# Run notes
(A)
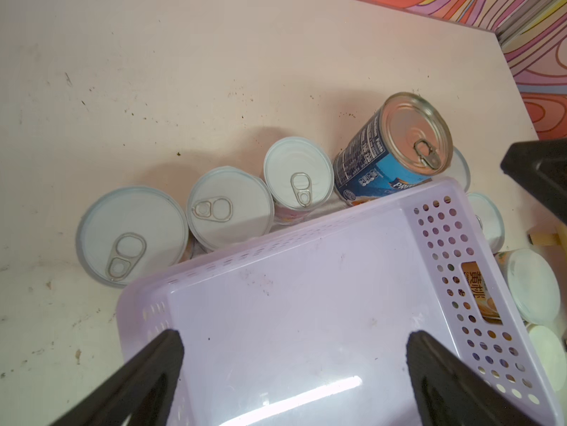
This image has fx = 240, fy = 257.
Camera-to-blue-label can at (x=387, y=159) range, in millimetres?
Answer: around 220 mm
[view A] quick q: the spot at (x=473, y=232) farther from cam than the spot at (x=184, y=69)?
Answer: no
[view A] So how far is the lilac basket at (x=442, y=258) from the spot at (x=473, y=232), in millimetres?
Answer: around 54 mm
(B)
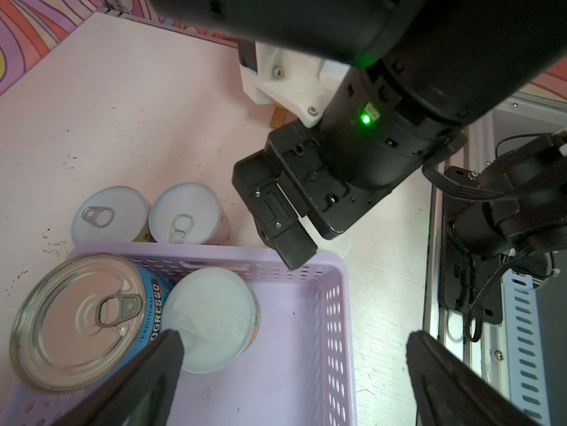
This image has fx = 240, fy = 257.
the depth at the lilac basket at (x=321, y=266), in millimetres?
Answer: around 228 mm
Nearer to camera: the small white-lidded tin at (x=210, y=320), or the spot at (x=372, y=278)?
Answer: the small white-lidded tin at (x=210, y=320)
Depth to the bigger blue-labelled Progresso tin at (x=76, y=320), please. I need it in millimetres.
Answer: around 176 mm
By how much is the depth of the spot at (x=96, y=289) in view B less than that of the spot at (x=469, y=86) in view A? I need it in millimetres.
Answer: 273 mm
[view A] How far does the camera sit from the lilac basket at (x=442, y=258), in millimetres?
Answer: around 296 mm
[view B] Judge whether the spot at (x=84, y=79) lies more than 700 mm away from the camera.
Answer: no
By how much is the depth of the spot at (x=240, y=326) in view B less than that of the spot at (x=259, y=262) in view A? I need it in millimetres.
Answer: 71 mm
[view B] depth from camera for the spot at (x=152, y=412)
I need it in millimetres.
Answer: around 82 mm
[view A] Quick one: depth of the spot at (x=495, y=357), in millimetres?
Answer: around 261 mm
